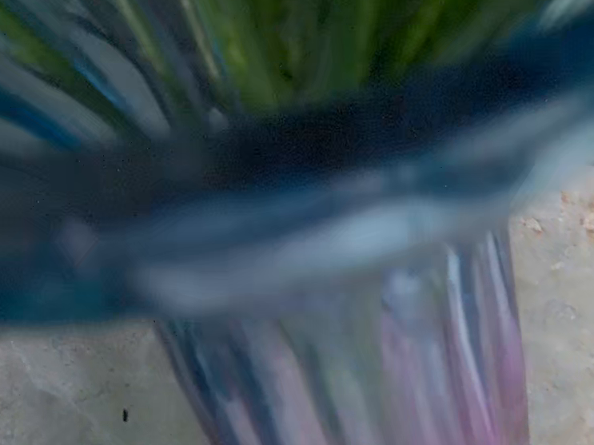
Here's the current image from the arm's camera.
Of the spot at (528,439) and the spot at (582,197), nearest the camera position is the spot at (528,439).
The camera is separated from the spot at (527,276) by 25.8 cm.
Seen from the camera, the spot at (541,235) lies at a depth of 26.9 cm.
A string stretched from the spot at (63,440) to the spot at (582,197) would measure 27.4 cm.
The spot at (63,440) sits 27.4 cm from the camera.
The distance from the spot at (79,391) to the spot at (541,235) is 23.3 cm.
The spot at (79,391) has a depth from the camera of 28.6 cm.
